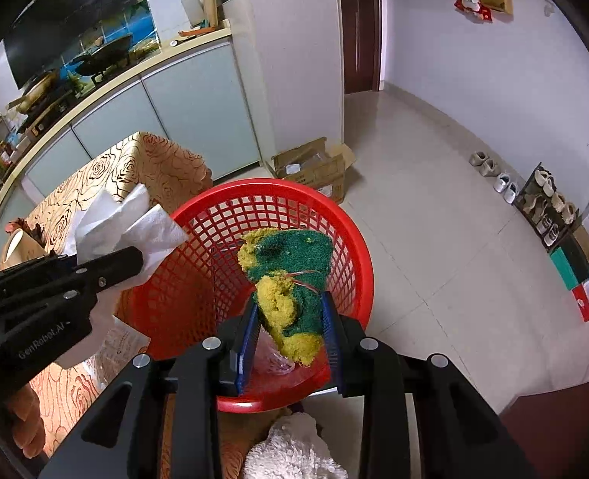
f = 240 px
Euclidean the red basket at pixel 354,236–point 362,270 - 30 mm.
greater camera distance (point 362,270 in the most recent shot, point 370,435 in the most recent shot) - Point 362,270 in the most recent shot.
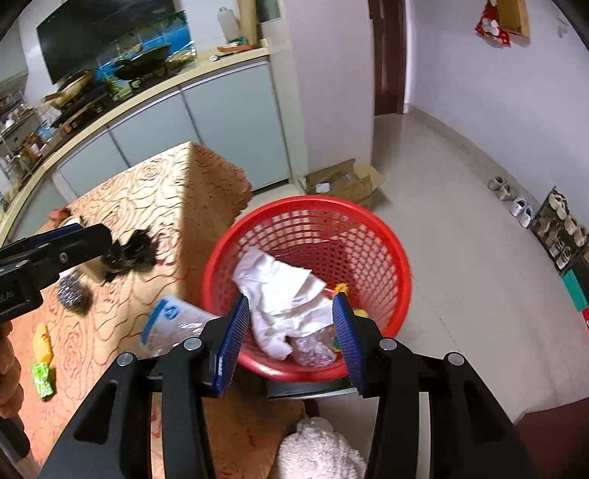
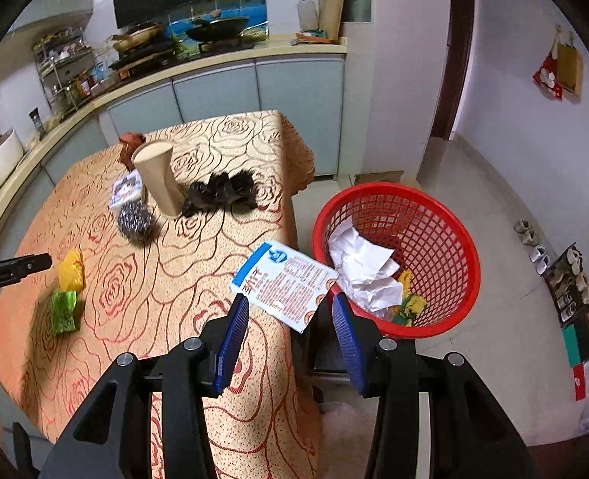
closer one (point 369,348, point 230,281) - Point 369,348.
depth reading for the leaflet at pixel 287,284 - 204 mm.
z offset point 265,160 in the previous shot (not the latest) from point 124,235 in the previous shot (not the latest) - 867 mm.
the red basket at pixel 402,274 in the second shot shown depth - 206 mm.
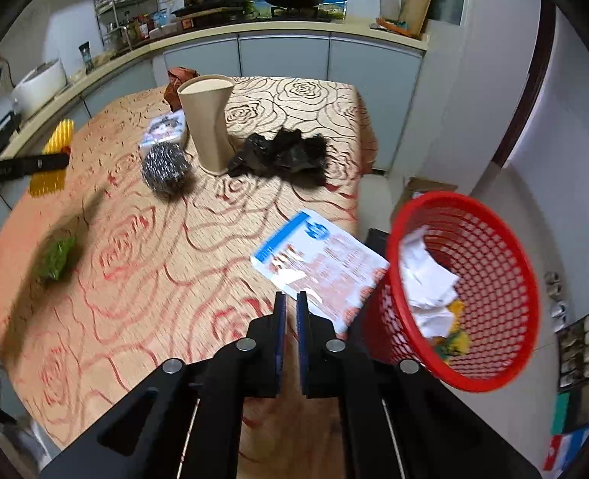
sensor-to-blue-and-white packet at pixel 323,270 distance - 160 mm.
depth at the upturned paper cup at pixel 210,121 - 175 mm.
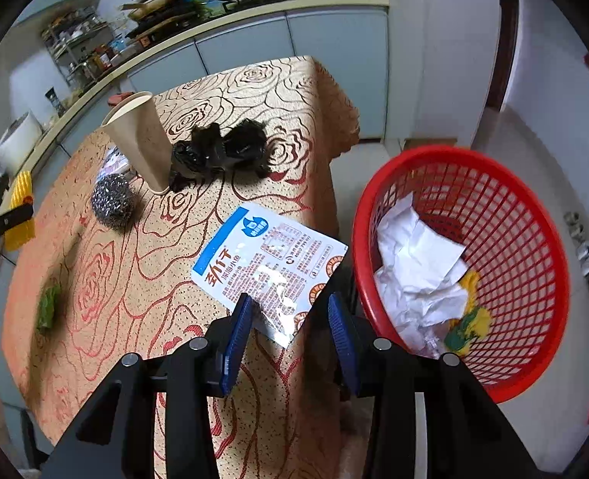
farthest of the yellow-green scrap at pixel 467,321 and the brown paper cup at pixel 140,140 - The yellow-green scrap.
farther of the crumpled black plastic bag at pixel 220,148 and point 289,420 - The crumpled black plastic bag at pixel 220,148.
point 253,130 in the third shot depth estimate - 406 mm.
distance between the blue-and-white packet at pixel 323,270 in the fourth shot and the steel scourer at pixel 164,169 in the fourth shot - 156 mm.
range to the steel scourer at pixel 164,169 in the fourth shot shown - 175 mm.
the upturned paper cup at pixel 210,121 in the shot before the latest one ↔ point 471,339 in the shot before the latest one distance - 389 mm.
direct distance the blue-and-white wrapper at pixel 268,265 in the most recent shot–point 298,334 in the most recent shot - 44 mm.
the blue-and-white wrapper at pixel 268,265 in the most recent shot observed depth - 136 mm.
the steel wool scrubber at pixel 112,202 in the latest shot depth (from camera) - 155 mm.
